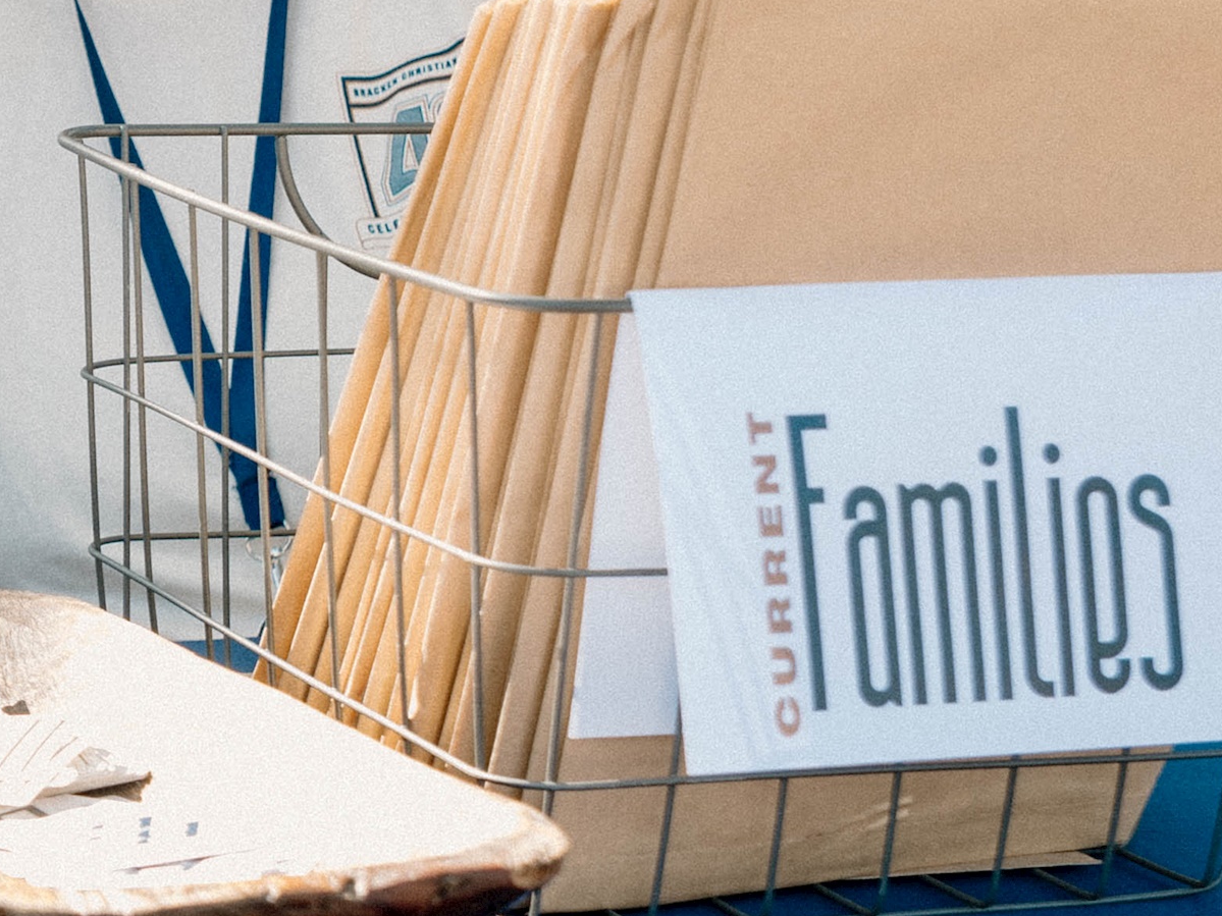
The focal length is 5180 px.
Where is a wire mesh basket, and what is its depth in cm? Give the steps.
Pixel: (501, 551)
Edges: (78, 222), (1186, 899)
Size in pixels = sqrt((1186 - 78)**2 + (899 - 222)**2) = 1298 px
Physical size ~ 39.5 cm
Distance from the camera = focal length * physical size / size in pixels = 5180 * 39.5 / 1298 = 157.6 cm
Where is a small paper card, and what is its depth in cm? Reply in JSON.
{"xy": [980, 518], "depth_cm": 150.2}
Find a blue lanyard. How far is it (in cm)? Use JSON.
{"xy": [159, 231], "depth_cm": 196.8}
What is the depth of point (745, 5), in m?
1.46
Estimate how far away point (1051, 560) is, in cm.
150.9
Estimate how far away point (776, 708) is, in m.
1.48
